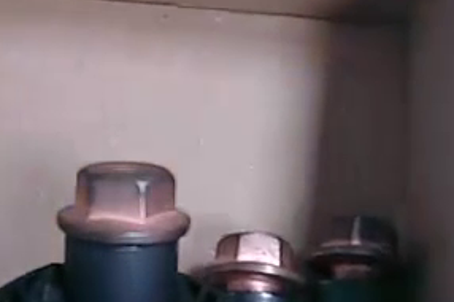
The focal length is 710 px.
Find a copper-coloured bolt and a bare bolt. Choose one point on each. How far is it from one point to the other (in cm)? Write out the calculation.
Copper-coloured bolt: at (124, 201), depth ≈ 11.9 cm
Bare bolt: at (361, 242), depth ≈ 14.0 cm
Difference across the image ≈ 4.6 cm
Depth difference = 14.0 - 11.9 = 2.1 cm
Total distance = √(difference across the image² + depth difference²) = √(4.6² + 2.1²) = 5.1 cm
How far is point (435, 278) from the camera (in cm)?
13.4
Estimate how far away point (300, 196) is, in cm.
16.4
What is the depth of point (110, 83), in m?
0.182
